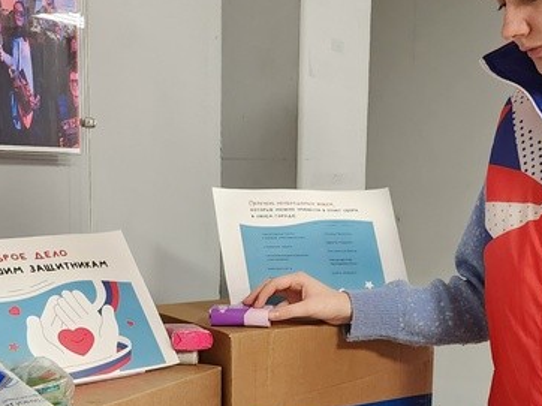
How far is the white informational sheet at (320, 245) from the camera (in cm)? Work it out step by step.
Opposite edges: (219, 247), (397, 226)
True size ~ 29.0 cm
Size in the image = sqrt((397 - 219)**2 + (247 - 226)**2) = 179 px
Focal length ~ 890 px
Distance = focal length * true size / size in the image = 890 * 29.0 / 179 = 144.2 cm
